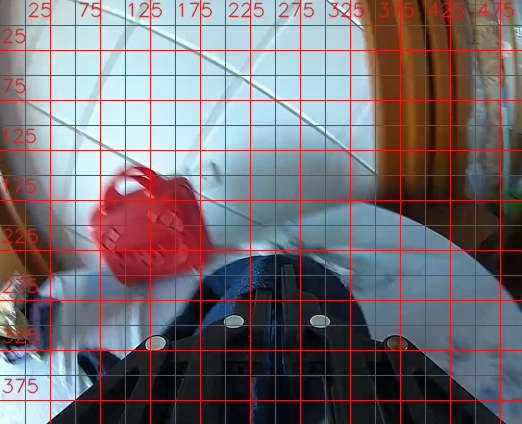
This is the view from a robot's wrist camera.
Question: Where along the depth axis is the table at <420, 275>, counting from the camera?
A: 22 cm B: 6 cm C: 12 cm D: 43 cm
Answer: D

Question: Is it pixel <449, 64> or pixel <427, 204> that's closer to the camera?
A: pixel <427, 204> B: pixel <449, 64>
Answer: B

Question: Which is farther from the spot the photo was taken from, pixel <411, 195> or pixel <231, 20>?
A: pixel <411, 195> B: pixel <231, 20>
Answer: A

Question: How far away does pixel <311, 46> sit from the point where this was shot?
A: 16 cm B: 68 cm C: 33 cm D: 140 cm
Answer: B

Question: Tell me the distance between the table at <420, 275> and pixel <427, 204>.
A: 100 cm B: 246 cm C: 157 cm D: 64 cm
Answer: D

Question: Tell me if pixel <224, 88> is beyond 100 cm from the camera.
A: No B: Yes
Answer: A

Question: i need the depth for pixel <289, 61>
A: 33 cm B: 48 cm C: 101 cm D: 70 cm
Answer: D

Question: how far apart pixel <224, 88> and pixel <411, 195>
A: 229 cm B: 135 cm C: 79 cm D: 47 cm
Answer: C

